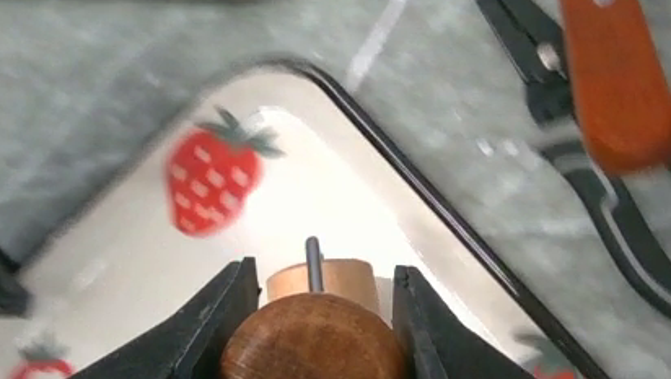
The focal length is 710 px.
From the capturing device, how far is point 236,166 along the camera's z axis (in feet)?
1.088

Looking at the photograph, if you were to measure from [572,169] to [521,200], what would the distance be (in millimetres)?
24

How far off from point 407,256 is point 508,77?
88 mm

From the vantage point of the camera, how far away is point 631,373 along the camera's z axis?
0.850 ft

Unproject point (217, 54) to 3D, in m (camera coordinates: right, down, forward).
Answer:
(-0.059, -0.067, 0.355)

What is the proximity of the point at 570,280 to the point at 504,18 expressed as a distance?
11.4 cm

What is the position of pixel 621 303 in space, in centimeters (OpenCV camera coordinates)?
(10.9, 4.4, 26.6)

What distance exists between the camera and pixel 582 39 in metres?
0.218

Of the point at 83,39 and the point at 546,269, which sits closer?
the point at 546,269

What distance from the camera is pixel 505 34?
0.983 feet

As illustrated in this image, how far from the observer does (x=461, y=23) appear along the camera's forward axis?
31.6 cm

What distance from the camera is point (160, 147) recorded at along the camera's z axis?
34.4 cm

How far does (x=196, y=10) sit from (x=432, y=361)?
1.015ft

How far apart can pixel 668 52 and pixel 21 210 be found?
320 millimetres

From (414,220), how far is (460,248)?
23mm

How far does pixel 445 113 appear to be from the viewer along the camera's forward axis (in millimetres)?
308

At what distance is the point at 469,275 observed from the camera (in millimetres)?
281

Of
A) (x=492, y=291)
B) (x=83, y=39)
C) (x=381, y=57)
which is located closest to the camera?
(x=492, y=291)

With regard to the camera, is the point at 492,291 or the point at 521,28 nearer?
the point at 492,291

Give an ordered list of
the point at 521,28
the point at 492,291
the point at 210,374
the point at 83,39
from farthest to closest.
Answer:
the point at 83,39
the point at 521,28
the point at 492,291
the point at 210,374

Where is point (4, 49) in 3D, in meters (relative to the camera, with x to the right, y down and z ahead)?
(-0.188, -0.079, 0.405)

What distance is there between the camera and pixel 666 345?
25.7cm

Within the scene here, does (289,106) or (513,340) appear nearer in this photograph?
(513,340)
